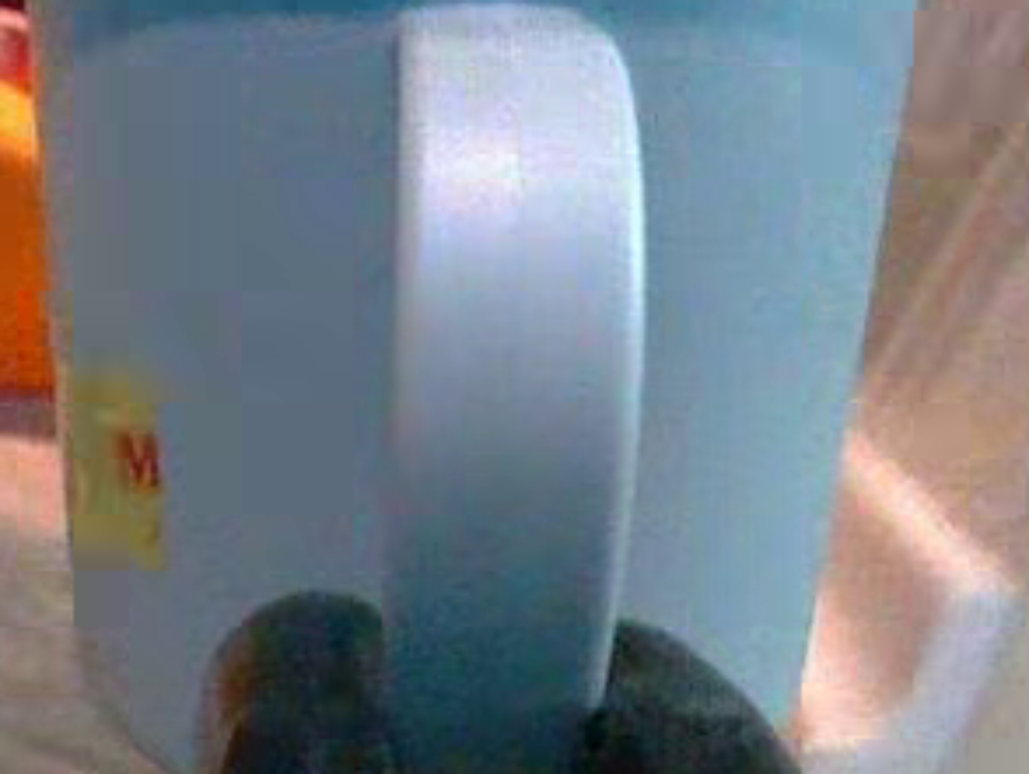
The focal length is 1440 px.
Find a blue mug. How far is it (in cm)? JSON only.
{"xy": [425, 257], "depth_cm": 8.2}
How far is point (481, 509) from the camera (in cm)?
8.1
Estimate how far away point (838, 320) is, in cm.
11.9
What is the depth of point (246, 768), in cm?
7.5
